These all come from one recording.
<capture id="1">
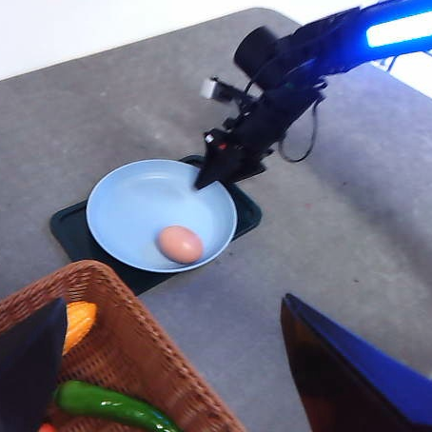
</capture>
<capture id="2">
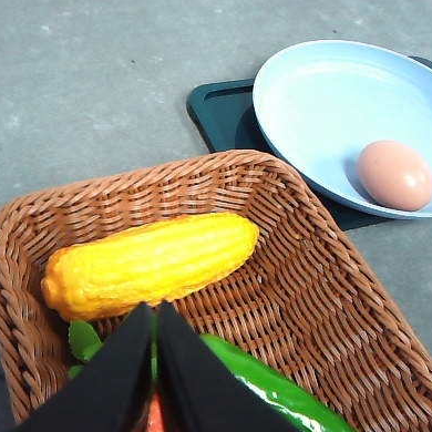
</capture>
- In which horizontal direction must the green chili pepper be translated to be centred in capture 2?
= left
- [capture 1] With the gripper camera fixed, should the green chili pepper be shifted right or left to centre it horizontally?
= right
